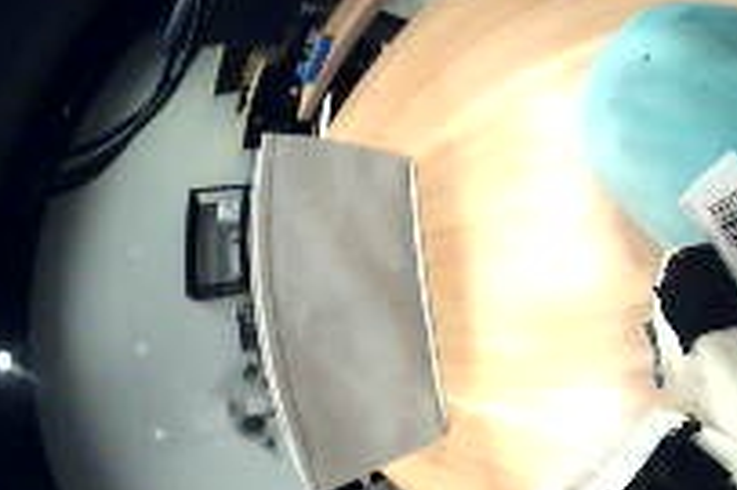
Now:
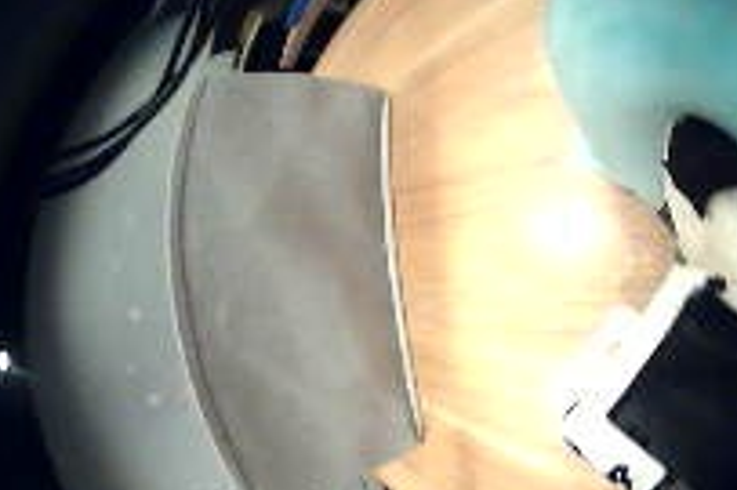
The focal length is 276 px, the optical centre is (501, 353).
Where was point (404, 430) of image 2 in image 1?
[433, 420]
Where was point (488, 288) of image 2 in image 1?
[497, 298]
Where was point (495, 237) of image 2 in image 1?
[501, 264]
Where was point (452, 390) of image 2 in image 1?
[472, 379]
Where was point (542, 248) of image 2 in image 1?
[531, 268]
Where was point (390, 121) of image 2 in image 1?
[417, 181]
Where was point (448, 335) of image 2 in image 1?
[468, 337]
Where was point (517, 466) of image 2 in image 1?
[525, 430]
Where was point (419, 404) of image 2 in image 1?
[445, 399]
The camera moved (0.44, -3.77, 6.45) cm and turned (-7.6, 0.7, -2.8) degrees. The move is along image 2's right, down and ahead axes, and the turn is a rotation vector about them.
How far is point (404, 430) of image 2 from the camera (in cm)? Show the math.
Same point in image 1: (433, 420)
Lens distortion: small
With the camera's turn undone = (433, 420) rotated by (7.6, -0.7, 2.8) degrees = (429, 379)
Shift in y = 379 - 430 = -51 px
Pixels from centre = 379 - 353 = 26 px
Depth = (focal length * move down - pixels from centre * move ahead) / shift = (276 * (-3.77) - 26 * 6.45) / (-51) = (-1040.52 - 167.7) / (-51) = -1208.22 / (-51) = 23.7 cm
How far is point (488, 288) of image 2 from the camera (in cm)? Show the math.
Same point in image 1: (497, 298)
Lens distortion: small
With the camera's turn undone = (497, 298) rotated by (7.6, -0.7, 2.8) degrees = (497, 258)
Shift in y = 258 - 288 = -30 px
Pixels from centre = 258 - 353 = -95 px
Depth = (focal length * move down - pixels from centre * move ahead) / shift = (276 * (-3.77) - (-95) * 6.45) / (-30) = (-1040.52 - (-612.75)) / (-30) = -427.77 / (-30) = 14.3 cm
